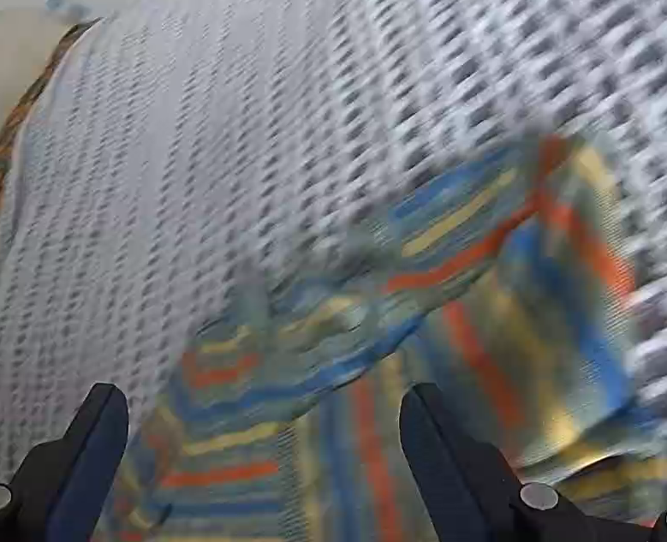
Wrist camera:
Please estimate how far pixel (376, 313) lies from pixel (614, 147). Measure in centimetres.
16.0 cm

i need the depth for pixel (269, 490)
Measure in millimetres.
310 mm

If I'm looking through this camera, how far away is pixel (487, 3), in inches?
13.3 in

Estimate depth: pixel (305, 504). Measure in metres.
0.280 m

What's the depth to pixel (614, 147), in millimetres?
231 mm

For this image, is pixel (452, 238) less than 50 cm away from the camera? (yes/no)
yes

